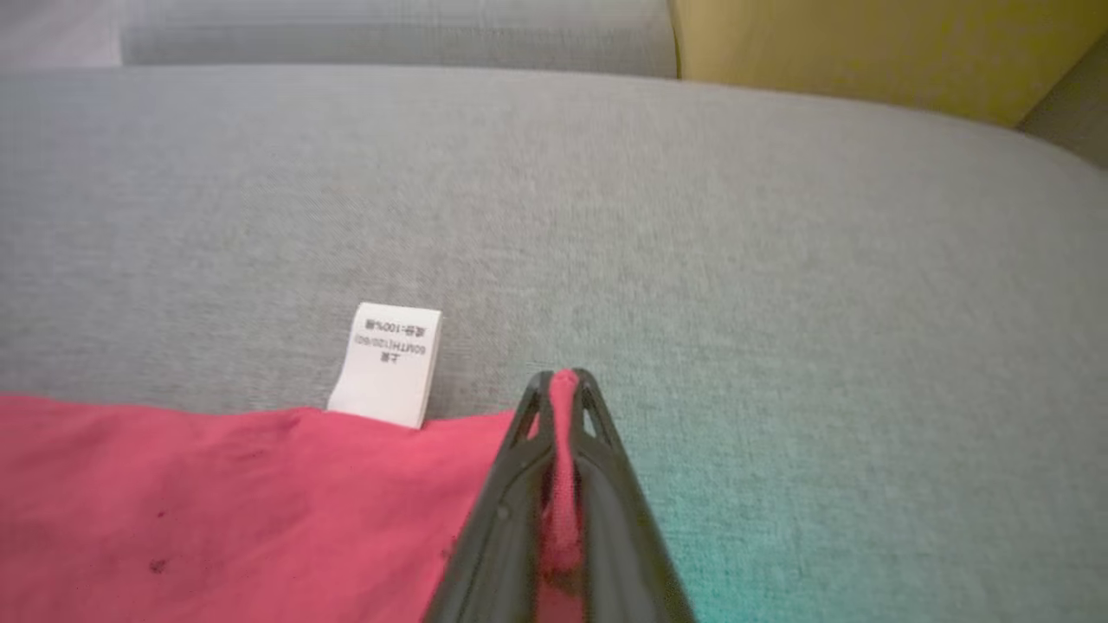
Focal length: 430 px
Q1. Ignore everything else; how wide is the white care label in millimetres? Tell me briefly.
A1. About 25 millimetres across.

